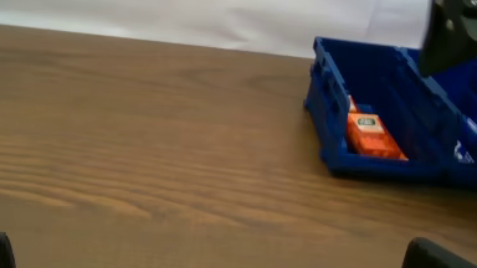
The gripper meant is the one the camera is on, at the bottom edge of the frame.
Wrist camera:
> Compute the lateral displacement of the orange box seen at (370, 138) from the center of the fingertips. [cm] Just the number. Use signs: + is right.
+14.6
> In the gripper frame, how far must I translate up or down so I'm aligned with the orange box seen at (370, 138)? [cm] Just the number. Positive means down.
+12.0
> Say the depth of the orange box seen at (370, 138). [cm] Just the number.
38.5
